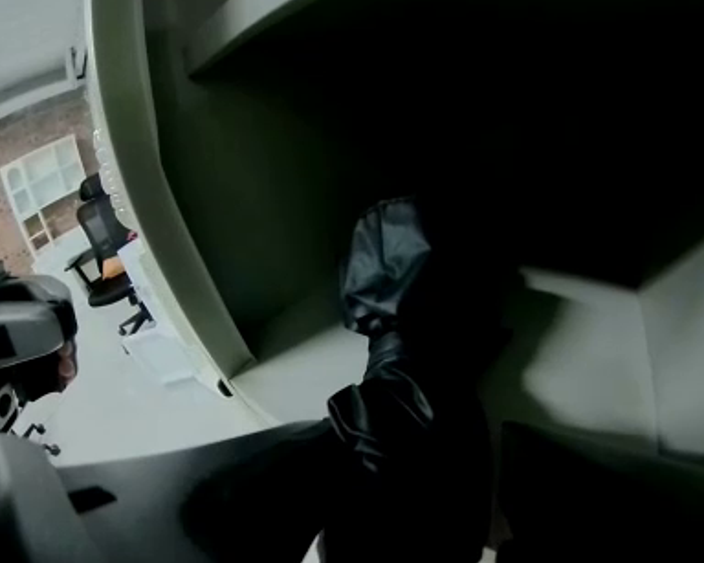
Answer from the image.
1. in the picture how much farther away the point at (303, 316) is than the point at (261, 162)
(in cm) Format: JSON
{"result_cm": 4.0}
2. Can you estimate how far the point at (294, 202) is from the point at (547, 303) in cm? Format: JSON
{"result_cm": 23.2}
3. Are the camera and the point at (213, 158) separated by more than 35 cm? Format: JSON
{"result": false}
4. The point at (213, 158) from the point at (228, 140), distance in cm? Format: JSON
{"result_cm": 1.6}
